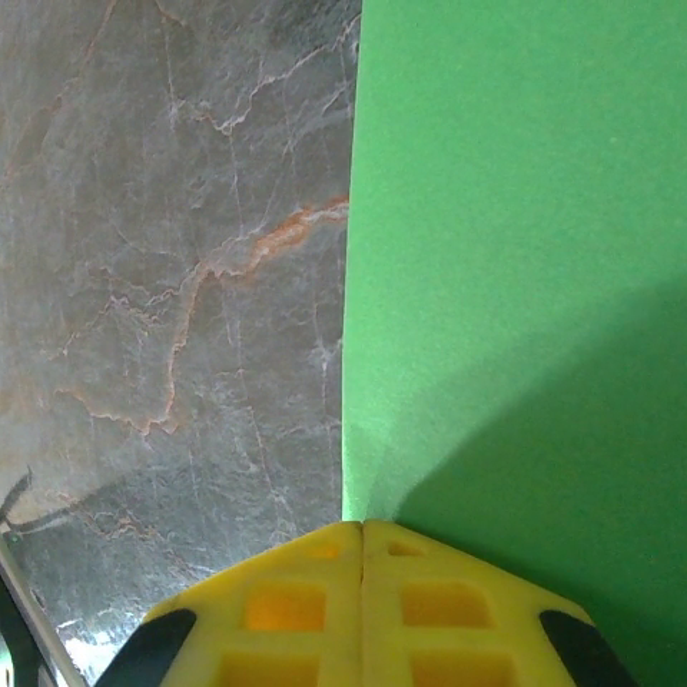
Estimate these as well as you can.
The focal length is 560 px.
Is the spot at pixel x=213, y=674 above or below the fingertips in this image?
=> below
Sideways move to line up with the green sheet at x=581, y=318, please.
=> right by 2.7 cm
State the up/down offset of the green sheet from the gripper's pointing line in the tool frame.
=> up by 4.4 cm
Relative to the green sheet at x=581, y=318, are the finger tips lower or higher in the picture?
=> lower
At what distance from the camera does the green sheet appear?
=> 7.1 cm
